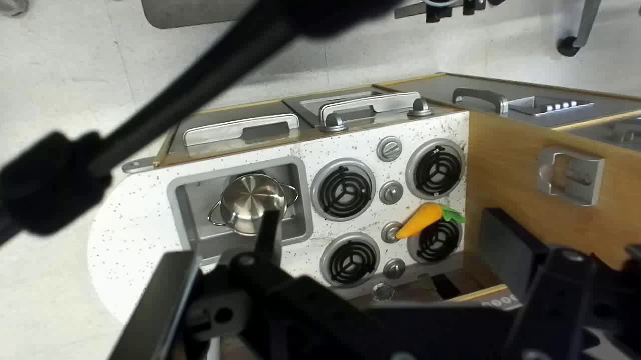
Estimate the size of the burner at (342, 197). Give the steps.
Physical size ≈ 13.2 cm
Opposite edges: (342, 159), (342, 221)
Size in the image = 221 - 159 = 62 px
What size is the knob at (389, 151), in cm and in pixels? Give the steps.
Physical size ≈ 5.2 cm
Opposite edges: (389, 136), (389, 161)
Size in the image = 161 - 136 = 25 px
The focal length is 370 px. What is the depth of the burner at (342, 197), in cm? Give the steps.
Depth = focal length * physical size / size in the image = 370 * 13.2 / 62 = 78.8 cm
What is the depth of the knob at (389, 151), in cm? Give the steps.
Depth = focal length * physical size / size in the image = 370 * 5.2 / 25 = 77.0 cm
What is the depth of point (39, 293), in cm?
119.5
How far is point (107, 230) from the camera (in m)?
0.66
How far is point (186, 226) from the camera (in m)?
0.70
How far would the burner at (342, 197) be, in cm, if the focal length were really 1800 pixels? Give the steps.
Depth = focal length * physical size / size in the image = 1800 * 13.2 / 62 = 383.2 cm
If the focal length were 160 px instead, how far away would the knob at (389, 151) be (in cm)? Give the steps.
Depth = focal length * physical size / size in the image = 160 * 5.2 / 25 = 33.3 cm
